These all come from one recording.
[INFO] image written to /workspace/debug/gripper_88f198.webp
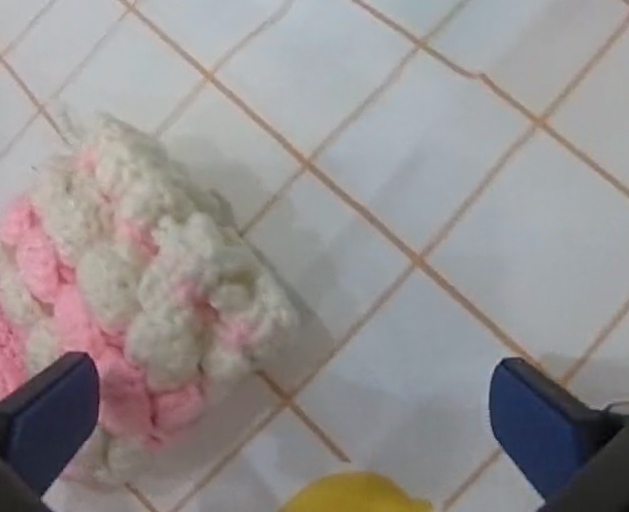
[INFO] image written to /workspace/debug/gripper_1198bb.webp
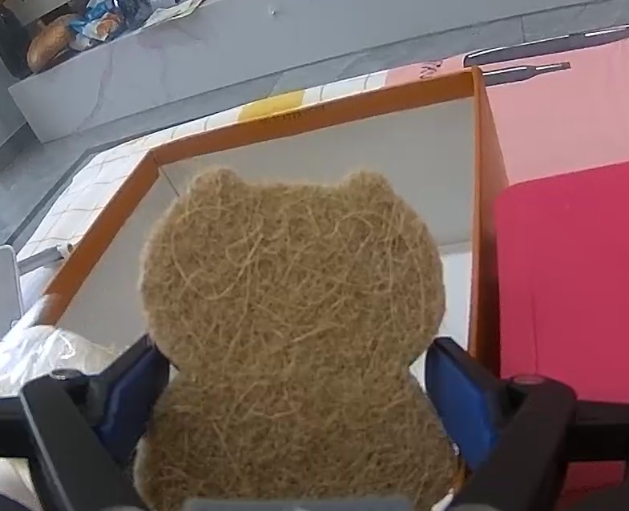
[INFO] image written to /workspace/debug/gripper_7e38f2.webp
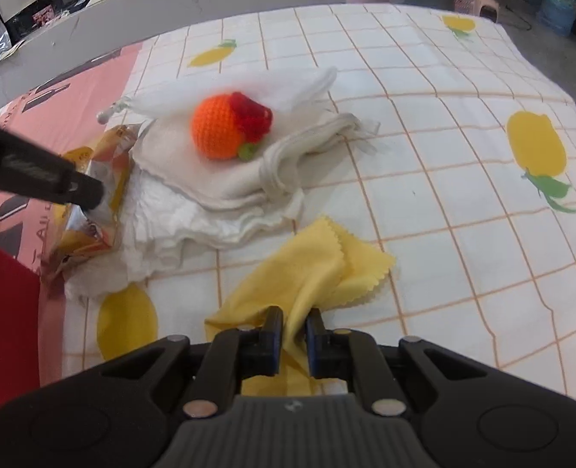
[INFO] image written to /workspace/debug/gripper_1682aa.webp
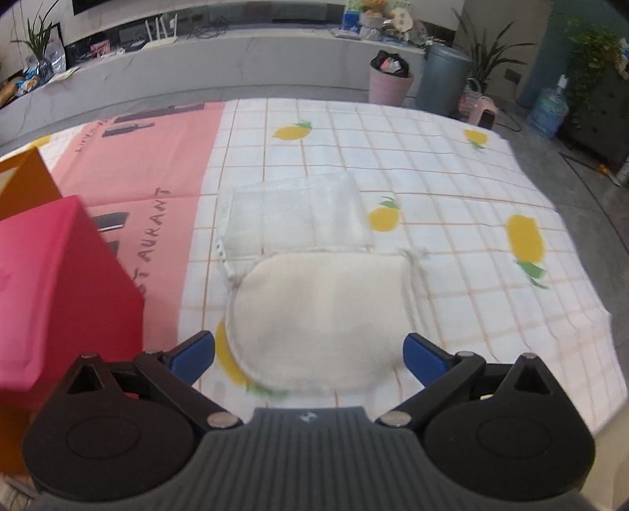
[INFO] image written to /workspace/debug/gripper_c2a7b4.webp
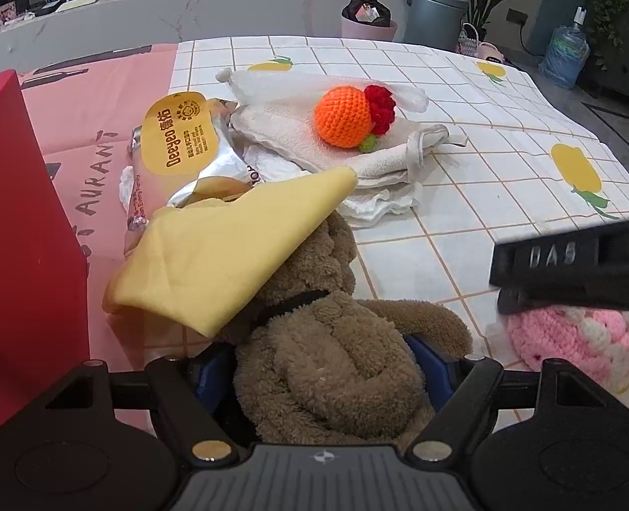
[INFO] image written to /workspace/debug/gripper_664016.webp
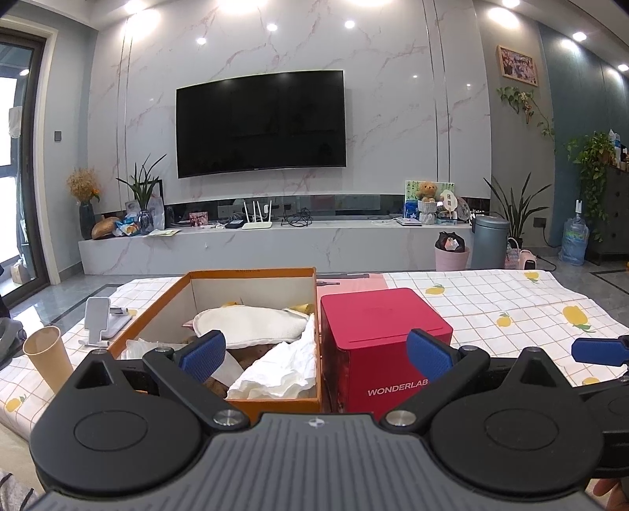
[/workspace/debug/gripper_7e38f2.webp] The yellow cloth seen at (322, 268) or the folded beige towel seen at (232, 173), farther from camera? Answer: The folded beige towel is more distant.
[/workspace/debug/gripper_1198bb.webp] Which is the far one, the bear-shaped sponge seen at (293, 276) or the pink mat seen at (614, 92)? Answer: The pink mat is deeper.
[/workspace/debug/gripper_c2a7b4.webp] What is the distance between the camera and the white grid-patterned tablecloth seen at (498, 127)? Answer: About 33.9 centimeters.
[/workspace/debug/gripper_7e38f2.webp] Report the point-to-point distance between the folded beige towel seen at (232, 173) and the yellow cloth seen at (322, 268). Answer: approx 8.6 centimeters
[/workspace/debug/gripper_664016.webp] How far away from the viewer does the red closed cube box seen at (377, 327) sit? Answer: That's 28.0 centimeters.
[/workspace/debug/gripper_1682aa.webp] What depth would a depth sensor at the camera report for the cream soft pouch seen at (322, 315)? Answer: About 23.3 centimeters.
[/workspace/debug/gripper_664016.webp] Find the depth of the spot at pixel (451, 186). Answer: The depth is 197.2 centimeters.
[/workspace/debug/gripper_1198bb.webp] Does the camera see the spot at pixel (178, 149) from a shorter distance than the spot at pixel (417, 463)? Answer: No
